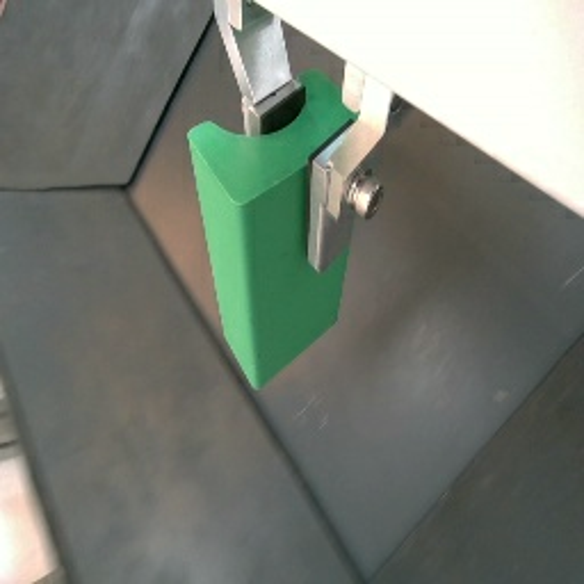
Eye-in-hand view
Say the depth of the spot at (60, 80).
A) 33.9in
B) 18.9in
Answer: B) 18.9in
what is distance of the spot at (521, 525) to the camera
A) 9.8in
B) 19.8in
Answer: A) 9.8in
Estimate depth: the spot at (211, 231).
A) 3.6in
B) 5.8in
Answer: B) 5.8in
